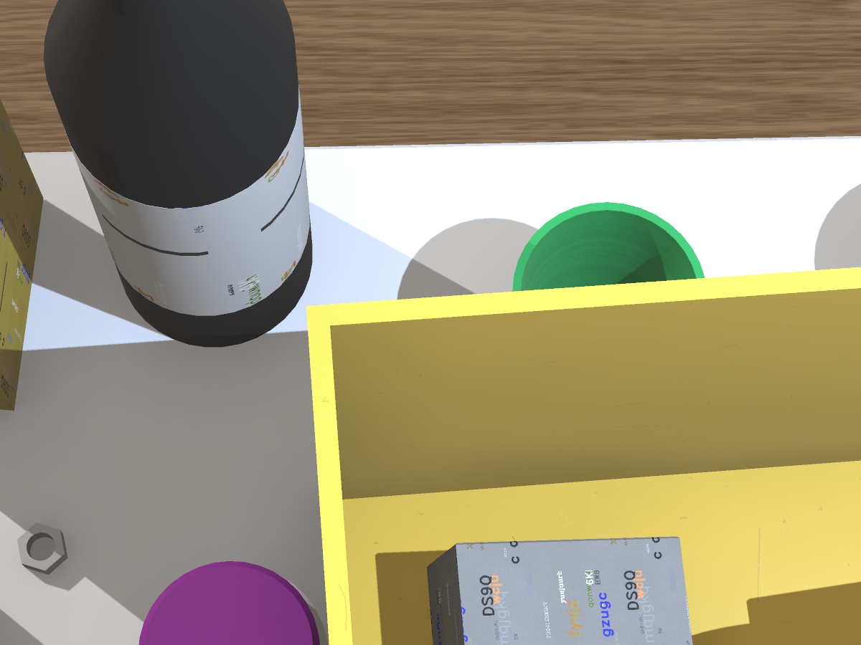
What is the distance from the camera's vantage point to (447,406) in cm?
63.7

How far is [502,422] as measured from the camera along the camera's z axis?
2.172 feet

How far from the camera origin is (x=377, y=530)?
2.458 feet

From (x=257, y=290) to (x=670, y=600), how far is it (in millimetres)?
184

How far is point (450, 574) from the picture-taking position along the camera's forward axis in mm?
697

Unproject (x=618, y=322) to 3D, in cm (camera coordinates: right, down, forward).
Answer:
(5.3, 0.0, 56.5)

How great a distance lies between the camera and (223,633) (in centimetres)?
61.1

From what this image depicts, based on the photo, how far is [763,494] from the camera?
0.757 meters

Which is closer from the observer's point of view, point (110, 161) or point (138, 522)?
point (110, 161)

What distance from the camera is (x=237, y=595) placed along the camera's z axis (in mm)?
615

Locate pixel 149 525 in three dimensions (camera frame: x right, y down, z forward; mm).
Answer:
(-105, 76, 751)

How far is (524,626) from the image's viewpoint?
687 mm

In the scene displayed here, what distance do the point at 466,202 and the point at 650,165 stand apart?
0.075 metres

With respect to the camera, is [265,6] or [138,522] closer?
[265,6]

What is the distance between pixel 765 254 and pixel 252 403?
0.210m

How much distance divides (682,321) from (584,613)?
162 mm

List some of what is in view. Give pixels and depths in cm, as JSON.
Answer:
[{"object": "nut", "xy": [33, 537], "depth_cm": 74.2}]

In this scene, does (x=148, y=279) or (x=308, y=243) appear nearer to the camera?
(x=148, y=279)
